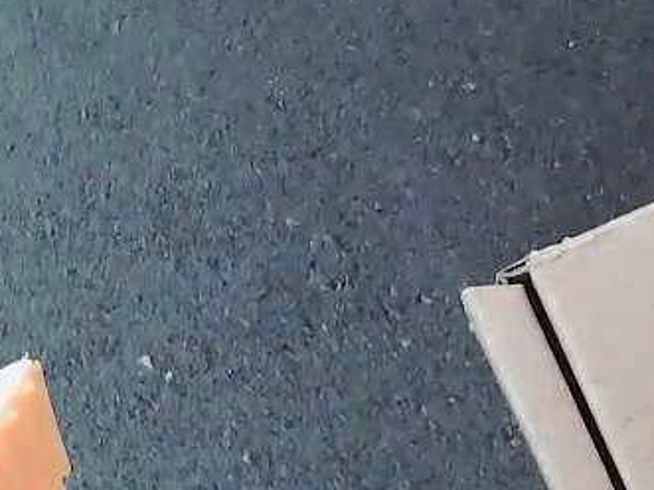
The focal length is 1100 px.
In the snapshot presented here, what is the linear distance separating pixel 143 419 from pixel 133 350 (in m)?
0.01

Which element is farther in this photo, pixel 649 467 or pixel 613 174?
pixel 613 174

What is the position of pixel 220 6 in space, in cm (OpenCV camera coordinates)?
(-2.3, -4.9, 22.1)

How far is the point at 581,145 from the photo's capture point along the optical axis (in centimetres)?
20.6

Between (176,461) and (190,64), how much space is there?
0.08m

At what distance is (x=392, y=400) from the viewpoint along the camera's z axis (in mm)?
204

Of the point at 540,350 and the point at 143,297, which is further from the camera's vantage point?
the point at 143,297

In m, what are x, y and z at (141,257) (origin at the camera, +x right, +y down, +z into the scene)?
(-0.038, 0.003, 0.215)

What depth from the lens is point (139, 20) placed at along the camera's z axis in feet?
0.73

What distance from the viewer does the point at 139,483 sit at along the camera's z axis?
209 millimetres

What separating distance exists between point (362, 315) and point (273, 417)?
2.6cm

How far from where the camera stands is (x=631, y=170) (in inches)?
8.01

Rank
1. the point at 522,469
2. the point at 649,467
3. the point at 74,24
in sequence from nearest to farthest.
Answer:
the point at 649,467 → the point at 522,469 → the point at 74,24

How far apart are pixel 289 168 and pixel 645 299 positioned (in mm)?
108

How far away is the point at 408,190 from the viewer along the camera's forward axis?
0.21m

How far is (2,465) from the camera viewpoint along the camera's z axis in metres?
0.11

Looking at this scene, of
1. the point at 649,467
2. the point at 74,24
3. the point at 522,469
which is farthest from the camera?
the point at 74,24

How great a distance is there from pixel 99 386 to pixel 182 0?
0.08 meters

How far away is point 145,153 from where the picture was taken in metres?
0.22

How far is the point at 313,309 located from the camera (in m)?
0.21

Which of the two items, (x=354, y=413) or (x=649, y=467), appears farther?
(x=354, y=413)

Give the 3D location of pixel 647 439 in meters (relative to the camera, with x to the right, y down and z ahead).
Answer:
(0.034, 0.021, 0.113)
